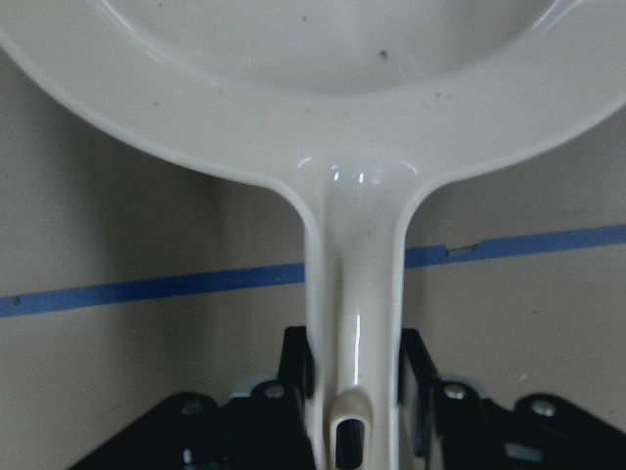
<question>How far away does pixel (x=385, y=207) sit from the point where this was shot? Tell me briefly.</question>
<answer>Estimated at 147 millimeters.</answer>
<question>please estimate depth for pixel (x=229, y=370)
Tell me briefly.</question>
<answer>212 millimeters or so.</answer>
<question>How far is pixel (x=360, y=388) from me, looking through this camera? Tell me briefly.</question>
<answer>Approximately 144 millimeters.</answer>
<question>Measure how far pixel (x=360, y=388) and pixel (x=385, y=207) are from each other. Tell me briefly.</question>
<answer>It's about 58 millimeters.</answer>
